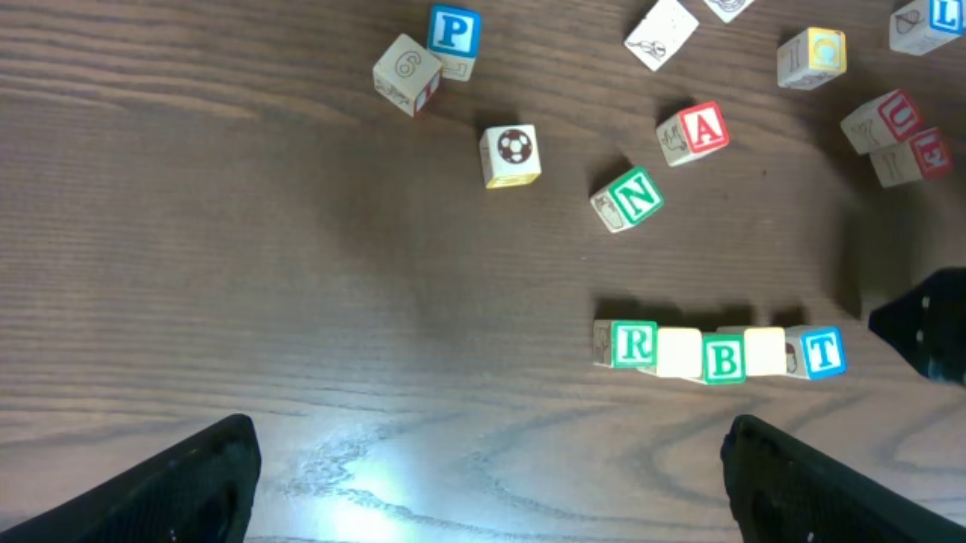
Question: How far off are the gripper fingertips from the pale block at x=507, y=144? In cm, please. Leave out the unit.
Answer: 22.8

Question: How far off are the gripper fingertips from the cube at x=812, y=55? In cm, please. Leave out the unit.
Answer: 37.8

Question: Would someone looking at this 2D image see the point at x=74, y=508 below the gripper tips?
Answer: yes

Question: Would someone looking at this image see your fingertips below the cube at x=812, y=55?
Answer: yes

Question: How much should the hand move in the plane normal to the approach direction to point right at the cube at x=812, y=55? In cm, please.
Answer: right 22.6, up 6.0

